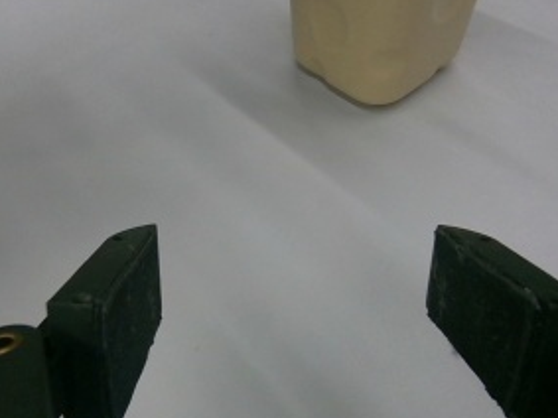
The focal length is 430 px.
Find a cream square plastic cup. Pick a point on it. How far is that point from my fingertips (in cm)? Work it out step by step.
Where the fingertips would meet: at (291, 251), depth ≈ 11.2 cm
Cream square plastic cup: at (379, 38), depth ≈ 20.3 cm
Forward = object depth − fingertip depth = 20.3 − 11.2 = 9.1 cm
Right of the fingertips ≈ 4.9 cm
Down from the fingertips ≈ -9.6 cm
Total distance = √(forward² + right² + down²) = √(9.1² + 4.9² + (-9.6)²) = 14.1 cm
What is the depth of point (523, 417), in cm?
7.3
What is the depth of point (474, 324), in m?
0.085
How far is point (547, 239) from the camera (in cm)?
19.2
